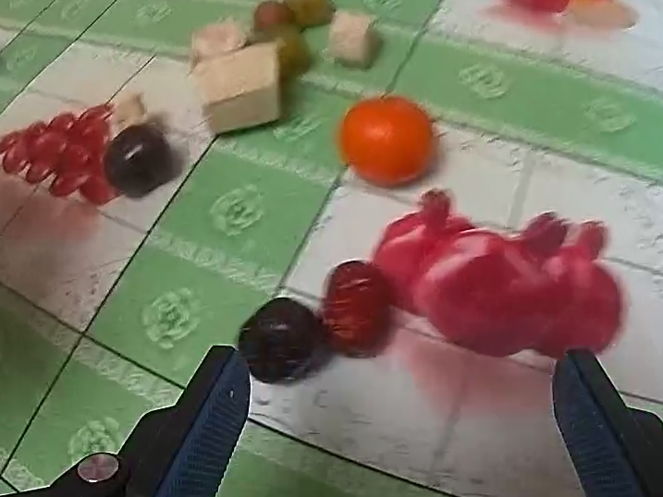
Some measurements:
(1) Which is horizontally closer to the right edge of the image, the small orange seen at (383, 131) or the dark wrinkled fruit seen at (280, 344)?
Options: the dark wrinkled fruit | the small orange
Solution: the small orange
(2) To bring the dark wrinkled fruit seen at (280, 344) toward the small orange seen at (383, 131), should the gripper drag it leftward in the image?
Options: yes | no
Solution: no
